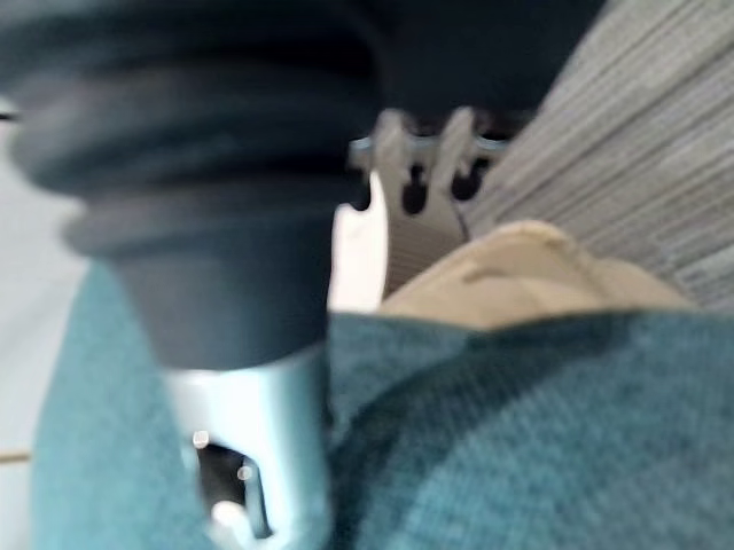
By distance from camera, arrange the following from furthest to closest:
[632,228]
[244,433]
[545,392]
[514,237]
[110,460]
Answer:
[632,228], [514,237], [110,460], [545,392], [244,433]

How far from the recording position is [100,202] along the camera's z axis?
4.5 cm

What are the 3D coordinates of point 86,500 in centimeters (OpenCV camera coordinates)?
(-10.9, 8.6, 13.8)

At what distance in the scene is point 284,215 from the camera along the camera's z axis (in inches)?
1.87

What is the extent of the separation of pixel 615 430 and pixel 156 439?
0.135 m

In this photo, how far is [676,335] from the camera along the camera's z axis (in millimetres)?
86

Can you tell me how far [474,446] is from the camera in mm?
72

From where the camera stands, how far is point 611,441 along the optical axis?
0.067 metres

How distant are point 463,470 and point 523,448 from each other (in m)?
0.013

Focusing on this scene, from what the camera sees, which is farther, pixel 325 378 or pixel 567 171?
pixel 567 171

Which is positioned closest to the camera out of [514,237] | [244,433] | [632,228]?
[244,433]

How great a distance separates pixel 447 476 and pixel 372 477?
0.051 ft

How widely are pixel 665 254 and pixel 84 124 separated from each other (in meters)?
0.642

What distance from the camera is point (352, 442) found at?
0.260 ft

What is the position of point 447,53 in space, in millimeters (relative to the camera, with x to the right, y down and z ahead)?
(17, -45, 65)

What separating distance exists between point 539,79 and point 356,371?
86 millimetres

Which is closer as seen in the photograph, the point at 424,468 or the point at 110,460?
the point at 424,468

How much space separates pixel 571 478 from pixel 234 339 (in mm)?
65

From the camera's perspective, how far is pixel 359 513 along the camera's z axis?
0.229 ft

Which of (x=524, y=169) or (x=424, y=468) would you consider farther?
(x=524, y=169)

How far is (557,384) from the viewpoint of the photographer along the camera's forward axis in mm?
79

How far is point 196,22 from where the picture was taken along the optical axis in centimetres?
3.8

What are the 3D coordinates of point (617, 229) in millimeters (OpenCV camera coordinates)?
(403, -91, 534)
